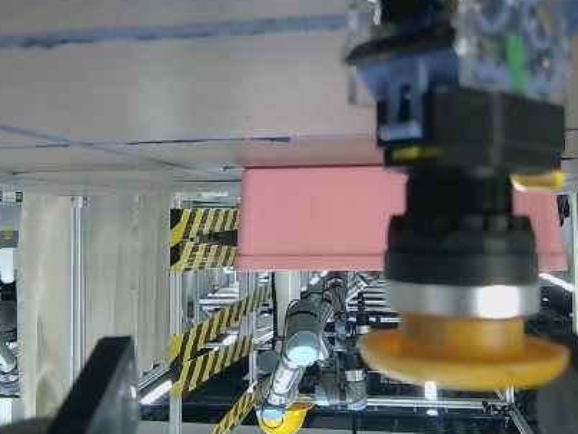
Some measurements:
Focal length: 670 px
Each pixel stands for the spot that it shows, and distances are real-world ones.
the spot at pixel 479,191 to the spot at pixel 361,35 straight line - 4.0 cm
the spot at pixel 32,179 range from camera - 80.6 cm
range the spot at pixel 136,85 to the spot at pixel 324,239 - 43.0 cm
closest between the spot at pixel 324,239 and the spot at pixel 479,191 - The spot at pixel 479,191
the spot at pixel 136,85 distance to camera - 23.4 cm
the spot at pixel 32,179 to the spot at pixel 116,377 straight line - 73.6 cm
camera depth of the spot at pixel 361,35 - 13.7 cm
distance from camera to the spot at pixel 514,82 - 12.5 cm
